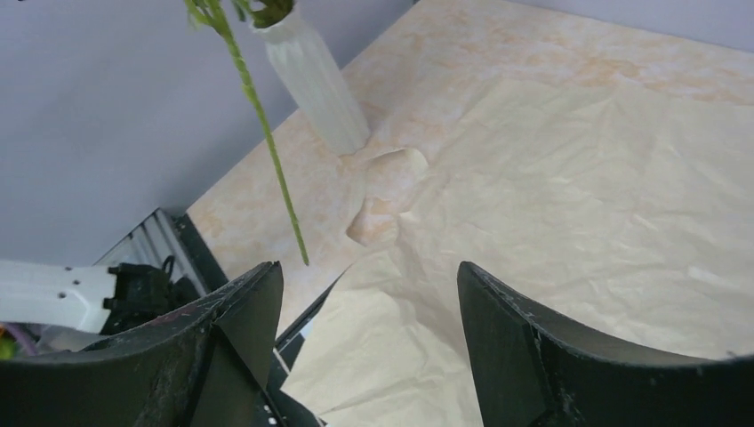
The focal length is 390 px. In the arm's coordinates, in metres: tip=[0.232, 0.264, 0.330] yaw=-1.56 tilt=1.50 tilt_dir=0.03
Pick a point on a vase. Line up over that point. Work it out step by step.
Vase: pixel (300, 55)
Where the gripper would land: (475, 406)
Error right in the image ≈ -0.136 m
Error up in the image ≈ 0.385 m
Image right, in the arm's axes = (cos(yaw), sin(yaw)) = (cos(-1.56), sin(-1.56)) = (0.011, -1.000)
Image up, in the arm's axes = (-sin(yaw), cos(yaw)) = (1.000, 0.011)
Move = error right × image right + error up × image up = -0.136 × (0.011, -1.000) + 0.385 × (1.000, 0.011) = (0.384, 0.140) m
Target = tip + move = (0.232, 0.264) + (0.384, 0.140) = (0.616, 0.404) m
Length of the move = √(0.384² + 0.140²) = 0.409 m
Lined up before the move (within 0.02 m)? 0.409 ≥ 0.02, so no
